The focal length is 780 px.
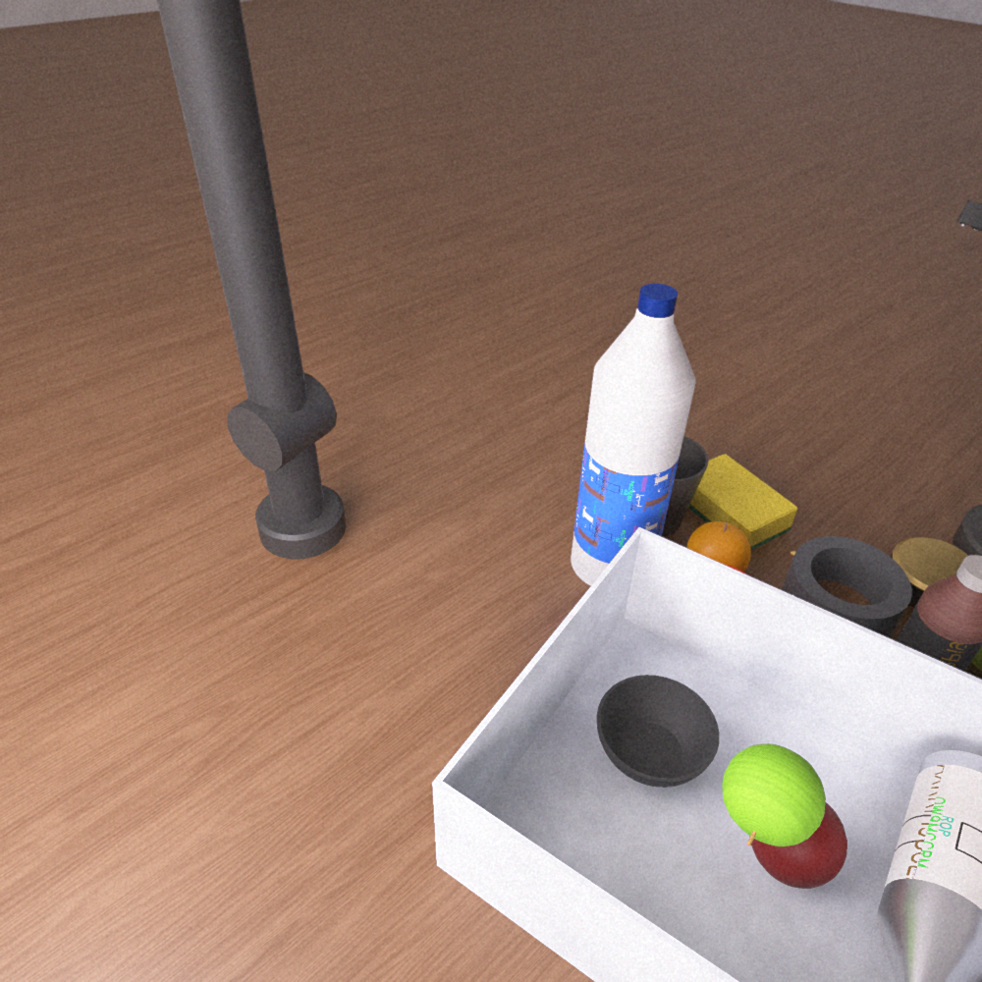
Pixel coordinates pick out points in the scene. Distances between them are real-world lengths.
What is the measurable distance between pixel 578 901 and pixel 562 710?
0.718 feet

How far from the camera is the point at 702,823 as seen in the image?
2.017 feet

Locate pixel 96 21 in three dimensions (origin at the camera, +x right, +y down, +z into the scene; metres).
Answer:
(-1.471, -1.753, 2.923)

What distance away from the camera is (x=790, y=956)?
1.782 feet

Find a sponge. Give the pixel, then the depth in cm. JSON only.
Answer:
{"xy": [741, 502], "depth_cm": 85.9}

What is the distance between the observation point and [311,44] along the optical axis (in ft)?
8.847

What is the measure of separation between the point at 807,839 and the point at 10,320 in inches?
49.80

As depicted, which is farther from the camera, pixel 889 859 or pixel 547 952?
pixel 889 859

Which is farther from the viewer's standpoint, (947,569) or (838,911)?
(947,569)

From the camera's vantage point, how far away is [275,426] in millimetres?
718

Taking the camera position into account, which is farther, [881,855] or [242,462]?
[242,462]

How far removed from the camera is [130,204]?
5.135ft

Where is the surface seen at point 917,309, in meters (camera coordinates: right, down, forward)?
(0.703, -0.298, 1.291)

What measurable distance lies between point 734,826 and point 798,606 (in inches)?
7.12

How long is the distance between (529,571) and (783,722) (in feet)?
0.921

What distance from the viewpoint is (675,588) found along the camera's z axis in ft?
2.328

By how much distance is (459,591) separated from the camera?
0.798 meters

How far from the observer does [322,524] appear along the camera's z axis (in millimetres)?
818
